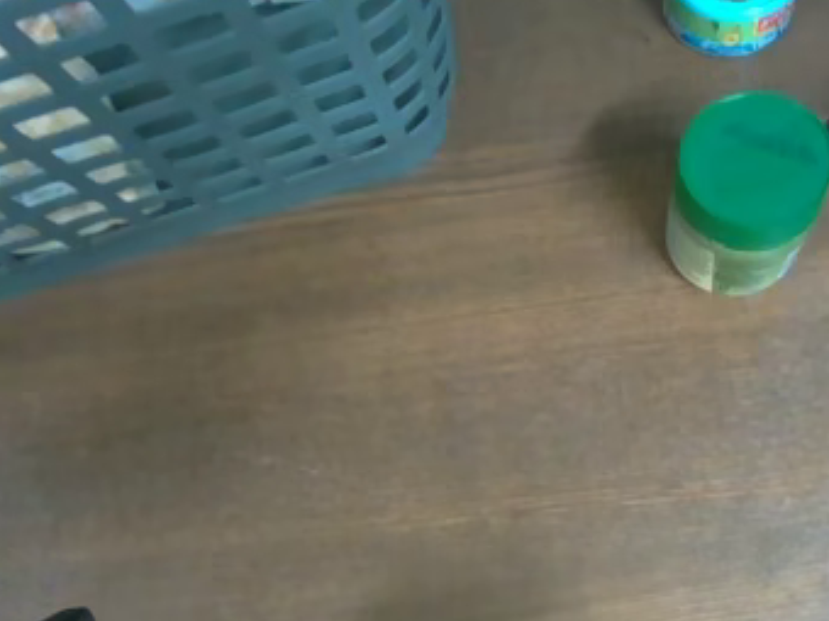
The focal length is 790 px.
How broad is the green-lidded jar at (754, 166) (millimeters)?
61 millimeters
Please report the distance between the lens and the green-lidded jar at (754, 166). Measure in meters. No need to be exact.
0.34 meters
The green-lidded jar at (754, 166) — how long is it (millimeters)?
95 millimeters
